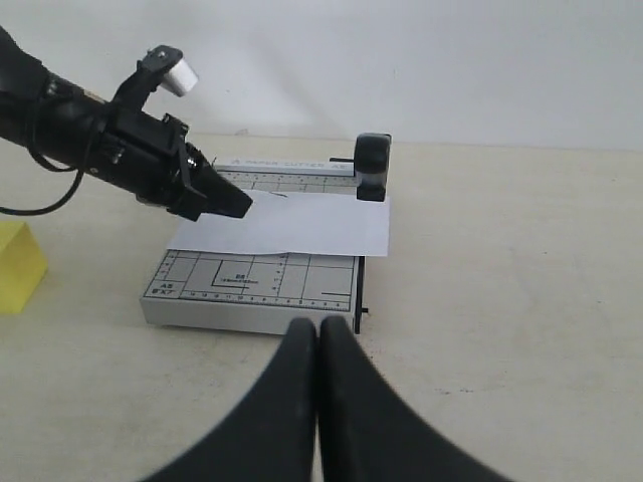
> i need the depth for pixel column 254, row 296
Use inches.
15.9
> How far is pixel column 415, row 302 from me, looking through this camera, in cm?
44.6
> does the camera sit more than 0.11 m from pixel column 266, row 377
no
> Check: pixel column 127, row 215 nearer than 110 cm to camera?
yes
